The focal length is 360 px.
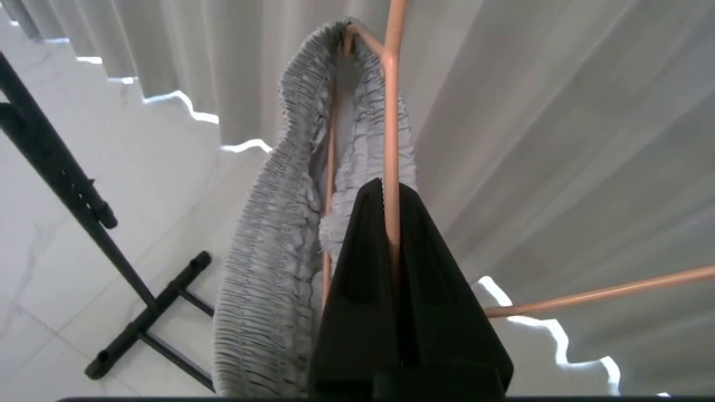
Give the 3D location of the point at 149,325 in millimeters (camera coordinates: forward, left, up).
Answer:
(972, 552, -342)

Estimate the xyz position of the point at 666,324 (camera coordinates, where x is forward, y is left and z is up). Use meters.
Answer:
(0.880, -0.784, -0.312)

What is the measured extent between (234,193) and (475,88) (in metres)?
0.86

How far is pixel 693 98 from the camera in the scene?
0.56m

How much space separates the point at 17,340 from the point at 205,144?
77.2cm

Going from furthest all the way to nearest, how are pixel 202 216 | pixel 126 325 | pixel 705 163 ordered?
pixel 202 216
pixel 126 325
pixel 705 163

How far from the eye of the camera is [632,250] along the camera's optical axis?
805mm

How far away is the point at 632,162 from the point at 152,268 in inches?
48.15

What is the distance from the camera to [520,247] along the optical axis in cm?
97.2

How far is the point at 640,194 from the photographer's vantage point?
0.72 metres

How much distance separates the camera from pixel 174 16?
1.08m

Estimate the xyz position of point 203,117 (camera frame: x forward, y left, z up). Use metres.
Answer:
(1.389, 0.573, 0.316)

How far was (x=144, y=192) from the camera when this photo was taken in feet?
3.89

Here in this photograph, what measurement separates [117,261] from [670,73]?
3.466ft

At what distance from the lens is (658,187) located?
691 millimetres

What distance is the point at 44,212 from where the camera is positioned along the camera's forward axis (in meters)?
1.09

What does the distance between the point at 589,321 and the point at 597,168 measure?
0.58m

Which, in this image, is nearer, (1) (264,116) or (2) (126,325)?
(2) (126,325)

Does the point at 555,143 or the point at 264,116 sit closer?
the point at 555,143

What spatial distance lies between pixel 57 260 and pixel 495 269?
50.55 inches

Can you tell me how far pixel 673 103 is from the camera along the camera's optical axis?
22.79 inches

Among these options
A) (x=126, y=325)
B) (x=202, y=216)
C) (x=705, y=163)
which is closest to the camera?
(x=705, y=163)
